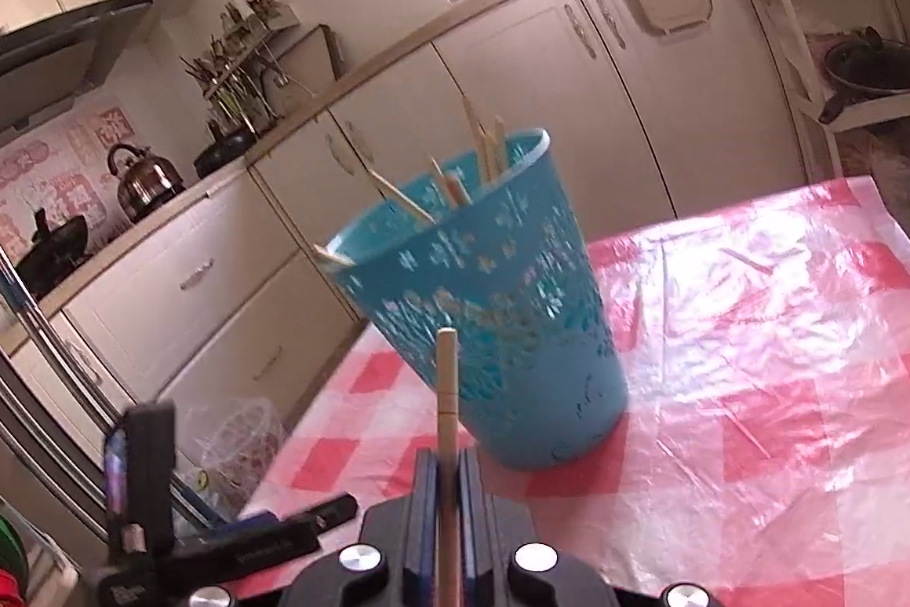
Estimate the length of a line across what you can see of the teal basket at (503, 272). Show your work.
Actual span ≈ 18.8 cm
Opposite edges: (428, 175), (526, 468)
Apparent span = √((526 − 428)² + (468 − 175)²) = 309 px
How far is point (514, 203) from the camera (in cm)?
18.8
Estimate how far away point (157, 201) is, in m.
1.325
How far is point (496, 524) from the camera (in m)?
0.095
